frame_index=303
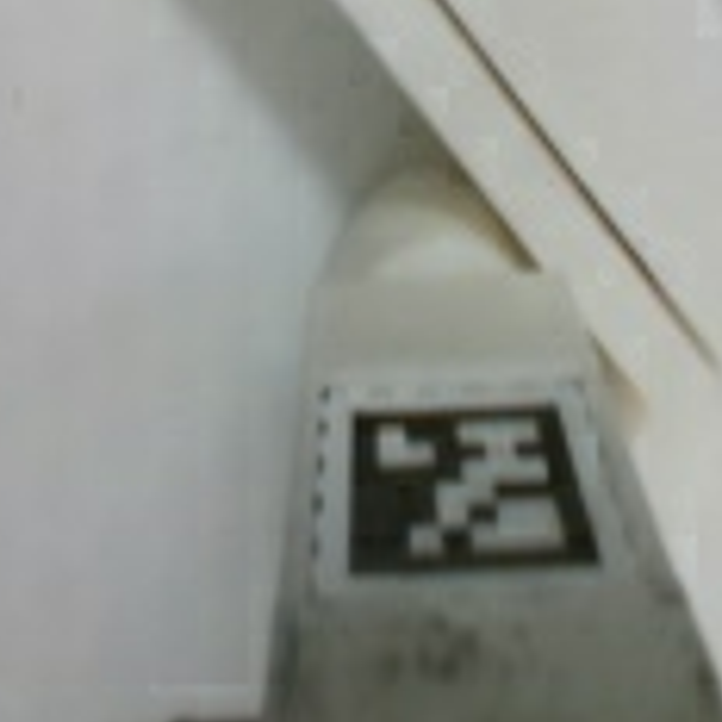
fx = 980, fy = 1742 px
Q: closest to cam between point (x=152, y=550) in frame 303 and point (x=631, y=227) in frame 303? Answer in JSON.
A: {"estimate": "point (x=631, y=227) in frame 303"}
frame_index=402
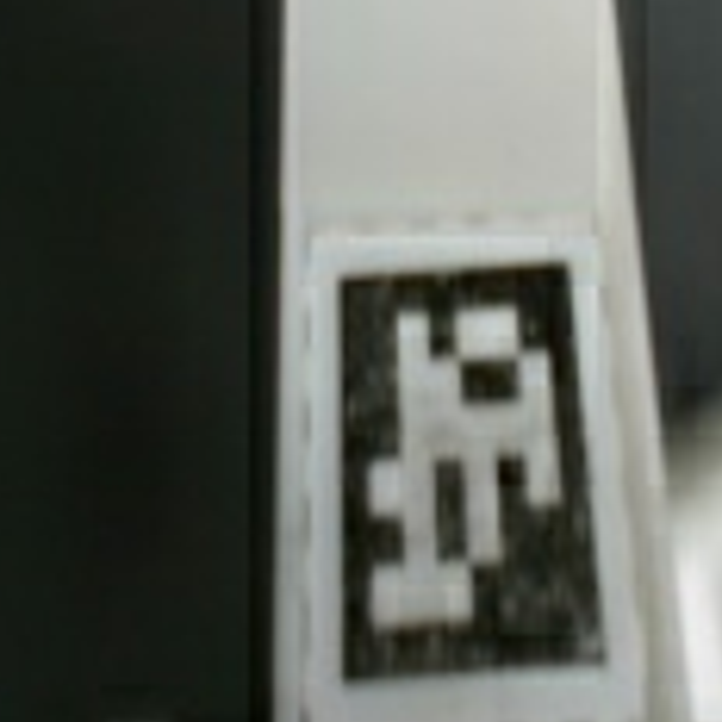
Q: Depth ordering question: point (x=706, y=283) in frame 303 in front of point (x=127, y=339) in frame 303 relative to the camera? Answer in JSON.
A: {"estimate": true}
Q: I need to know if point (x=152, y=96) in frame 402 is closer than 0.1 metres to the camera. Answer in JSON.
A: {"estimate": false}
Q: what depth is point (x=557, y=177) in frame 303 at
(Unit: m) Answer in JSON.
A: {"estimate_m": 0.120}
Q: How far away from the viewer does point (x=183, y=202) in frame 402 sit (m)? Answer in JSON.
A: {"estimate_m": 0.198}
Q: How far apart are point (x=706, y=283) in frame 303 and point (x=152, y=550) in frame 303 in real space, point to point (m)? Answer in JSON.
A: {"estimate_m": 0.085}
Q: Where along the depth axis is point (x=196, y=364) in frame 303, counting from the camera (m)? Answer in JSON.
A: {"estimate_m": 0.149}
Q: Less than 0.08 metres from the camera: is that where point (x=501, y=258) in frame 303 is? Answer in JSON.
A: {"estimate": false}
